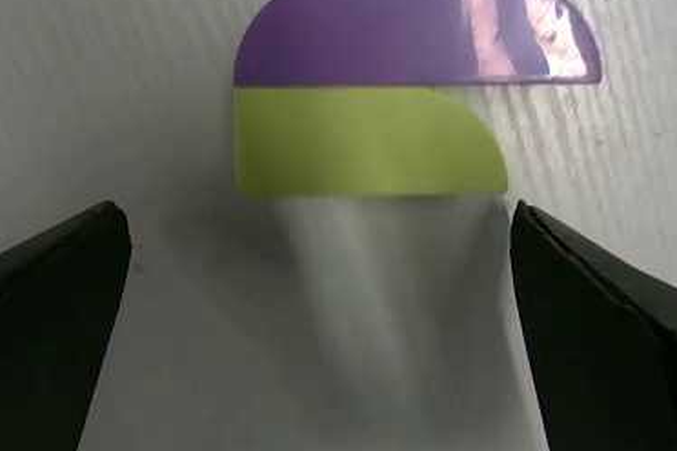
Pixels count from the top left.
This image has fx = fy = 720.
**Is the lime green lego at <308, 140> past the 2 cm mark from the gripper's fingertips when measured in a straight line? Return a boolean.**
True

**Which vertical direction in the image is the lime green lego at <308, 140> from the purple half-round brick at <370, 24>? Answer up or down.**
down

